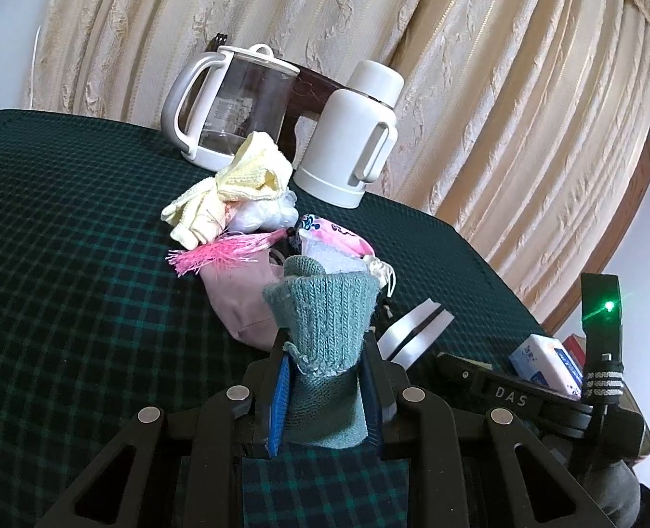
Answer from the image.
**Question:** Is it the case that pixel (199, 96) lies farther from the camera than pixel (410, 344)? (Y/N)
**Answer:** Y

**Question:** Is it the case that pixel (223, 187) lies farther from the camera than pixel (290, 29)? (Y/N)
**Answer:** N

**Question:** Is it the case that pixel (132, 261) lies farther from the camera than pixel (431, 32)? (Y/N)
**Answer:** N

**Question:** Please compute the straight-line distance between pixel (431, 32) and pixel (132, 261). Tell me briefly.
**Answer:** approx 0.700 m

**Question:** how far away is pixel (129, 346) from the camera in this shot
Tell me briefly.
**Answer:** Approximately 0.144 m.

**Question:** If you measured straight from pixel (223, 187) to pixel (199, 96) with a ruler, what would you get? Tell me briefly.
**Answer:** 0.223 m or so.

